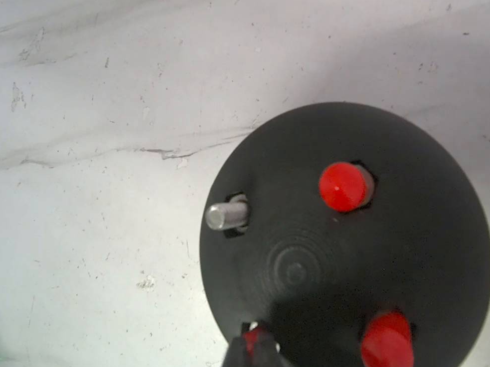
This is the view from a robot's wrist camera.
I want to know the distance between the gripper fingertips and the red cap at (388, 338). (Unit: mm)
It's 38 millimeters.
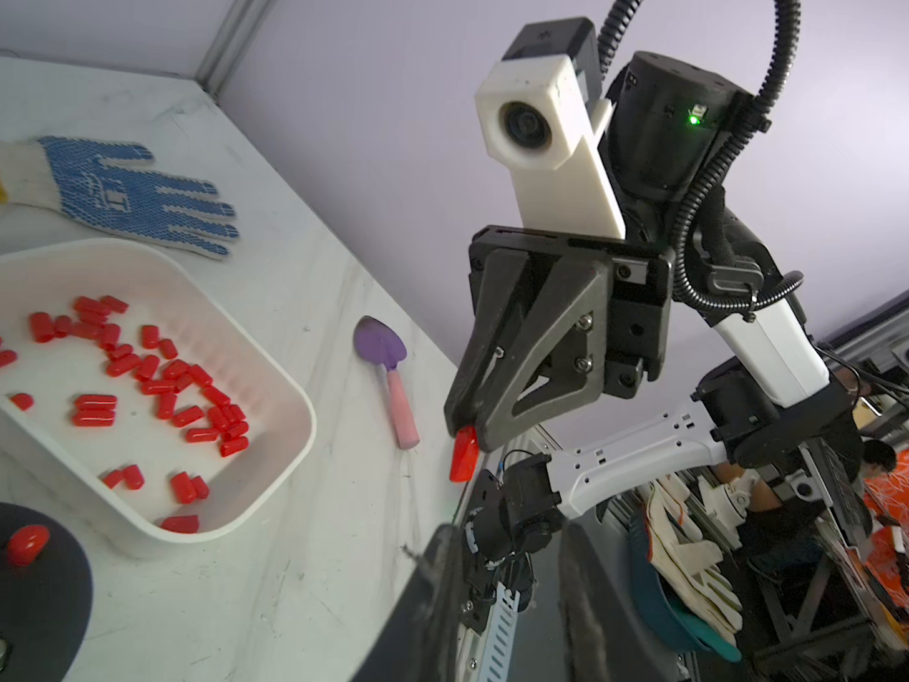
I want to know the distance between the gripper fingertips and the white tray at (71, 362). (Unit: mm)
It's 443 millimeters.
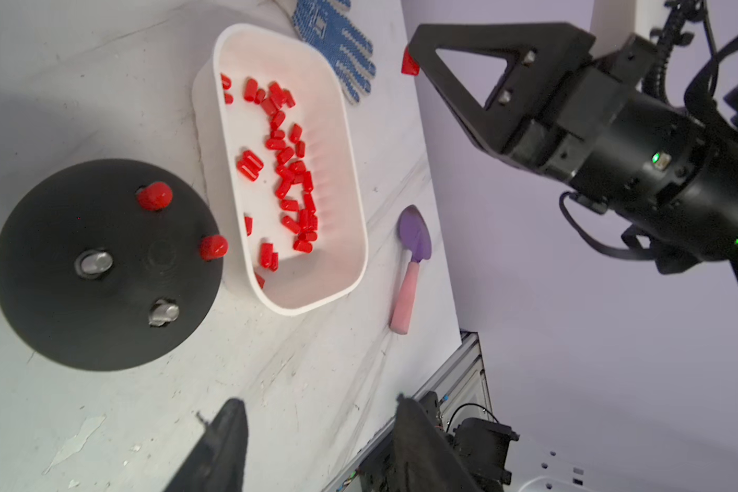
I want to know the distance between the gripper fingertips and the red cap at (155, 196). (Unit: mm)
It's 130 millimeters.
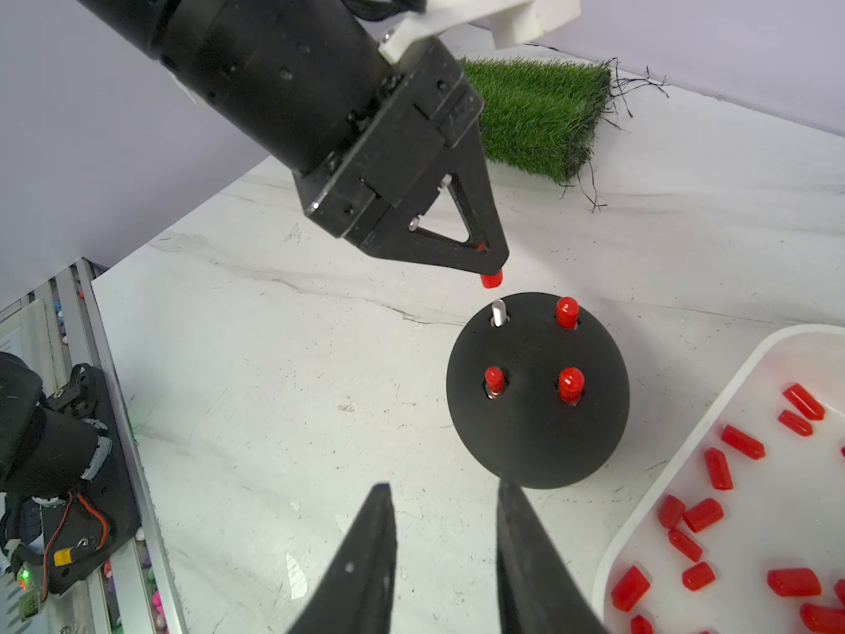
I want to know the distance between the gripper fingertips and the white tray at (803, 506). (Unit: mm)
It's 288 millimeters.
